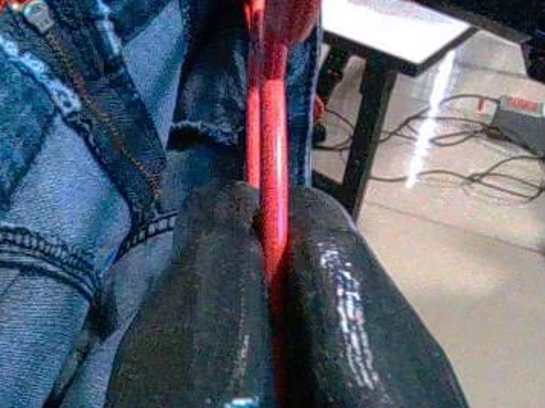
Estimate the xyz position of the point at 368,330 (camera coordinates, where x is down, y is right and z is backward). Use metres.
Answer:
(0.013, 0.009, -0.065)

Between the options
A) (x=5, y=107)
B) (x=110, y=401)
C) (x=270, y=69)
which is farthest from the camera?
(x=5, y=107)

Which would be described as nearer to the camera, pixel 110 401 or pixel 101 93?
pixel 110 401

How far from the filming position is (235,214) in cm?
8.2

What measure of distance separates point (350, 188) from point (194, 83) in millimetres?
534

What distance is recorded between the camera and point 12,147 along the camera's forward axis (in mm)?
154

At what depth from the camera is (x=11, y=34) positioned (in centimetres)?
15.8

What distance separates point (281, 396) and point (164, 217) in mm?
137

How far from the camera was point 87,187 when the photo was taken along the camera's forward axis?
18.0cm

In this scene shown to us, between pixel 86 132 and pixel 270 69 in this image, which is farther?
pixel 86 132

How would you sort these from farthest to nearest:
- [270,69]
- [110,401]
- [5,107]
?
[5,107]
[270,69]
[110,401]

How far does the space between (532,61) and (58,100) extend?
133 mm

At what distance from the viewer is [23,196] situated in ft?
0.514

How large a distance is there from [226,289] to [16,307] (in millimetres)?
99

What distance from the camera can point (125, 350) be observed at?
0.220 ft

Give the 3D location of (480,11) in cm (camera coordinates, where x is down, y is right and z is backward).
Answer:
(-5.1, 5.4, -16.4)

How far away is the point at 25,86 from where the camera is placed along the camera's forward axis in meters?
0.159

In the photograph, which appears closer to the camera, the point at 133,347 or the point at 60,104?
the point at 133,347

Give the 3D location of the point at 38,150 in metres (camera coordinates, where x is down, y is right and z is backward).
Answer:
(-0.014, -0.064, -0.163)

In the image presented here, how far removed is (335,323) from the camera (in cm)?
6.5

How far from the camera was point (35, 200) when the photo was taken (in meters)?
0.156

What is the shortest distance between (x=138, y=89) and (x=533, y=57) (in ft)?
0.381

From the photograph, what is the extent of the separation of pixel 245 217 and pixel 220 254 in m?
0.011
